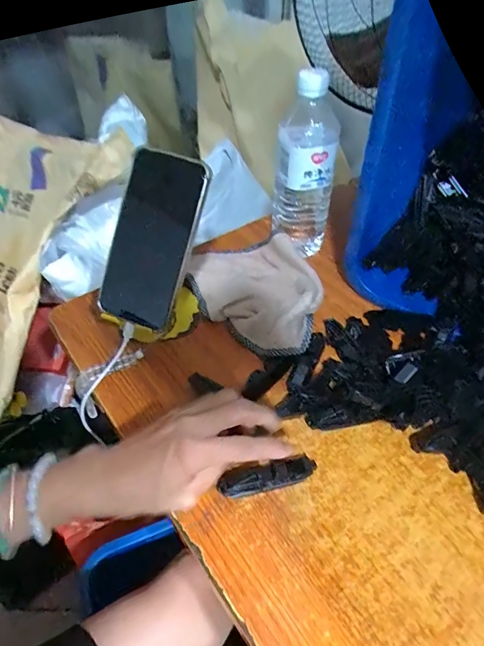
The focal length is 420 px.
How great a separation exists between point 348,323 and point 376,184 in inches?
5.81

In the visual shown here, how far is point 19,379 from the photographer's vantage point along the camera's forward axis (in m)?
0.786

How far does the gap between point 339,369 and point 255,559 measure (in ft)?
0.607

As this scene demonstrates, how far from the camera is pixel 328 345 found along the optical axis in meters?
0.440

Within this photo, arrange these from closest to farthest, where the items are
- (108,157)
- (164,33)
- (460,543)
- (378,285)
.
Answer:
(460,543) → (378,285) → (108,157) → (164,33)

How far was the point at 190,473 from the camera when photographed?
287mm

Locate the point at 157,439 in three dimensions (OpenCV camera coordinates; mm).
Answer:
(-58, 80, 292)

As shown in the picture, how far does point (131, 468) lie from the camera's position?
0.286 m

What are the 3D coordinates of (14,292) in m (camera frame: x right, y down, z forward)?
(-0.346, -0.046, 0.639)

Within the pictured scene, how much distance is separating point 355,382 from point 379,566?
0.484ft

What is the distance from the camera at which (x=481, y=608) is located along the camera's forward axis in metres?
0.287

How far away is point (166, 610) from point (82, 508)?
0.215 metres

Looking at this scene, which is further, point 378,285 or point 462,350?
point 378,285

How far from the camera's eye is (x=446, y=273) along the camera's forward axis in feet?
1.593

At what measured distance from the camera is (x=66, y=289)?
0.580 meters

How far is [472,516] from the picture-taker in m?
0.329

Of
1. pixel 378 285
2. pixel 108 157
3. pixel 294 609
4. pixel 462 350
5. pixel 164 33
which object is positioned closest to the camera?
pixel 294 609

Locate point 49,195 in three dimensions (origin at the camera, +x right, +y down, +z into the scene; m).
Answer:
(-0.361, -0.239, 0.789)

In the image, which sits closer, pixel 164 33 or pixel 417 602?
pixel 417 602

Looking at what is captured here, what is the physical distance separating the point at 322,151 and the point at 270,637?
1.433ft

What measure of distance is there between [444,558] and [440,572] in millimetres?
11

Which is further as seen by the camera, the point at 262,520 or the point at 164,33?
the point at 164,33

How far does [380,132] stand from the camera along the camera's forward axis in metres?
0.392
